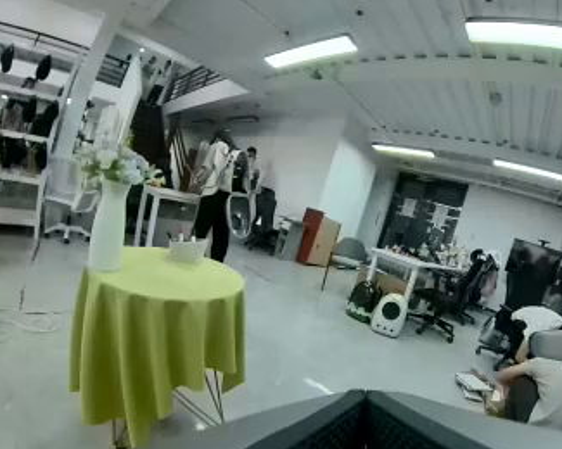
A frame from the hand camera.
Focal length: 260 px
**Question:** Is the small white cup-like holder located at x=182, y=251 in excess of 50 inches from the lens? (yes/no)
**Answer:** no

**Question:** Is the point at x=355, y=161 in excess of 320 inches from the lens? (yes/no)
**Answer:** no

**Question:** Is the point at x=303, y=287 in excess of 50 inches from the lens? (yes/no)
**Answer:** yes

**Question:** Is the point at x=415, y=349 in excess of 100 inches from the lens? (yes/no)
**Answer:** no

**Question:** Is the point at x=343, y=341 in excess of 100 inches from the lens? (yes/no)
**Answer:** no

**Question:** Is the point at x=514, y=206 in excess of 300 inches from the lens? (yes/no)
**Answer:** no

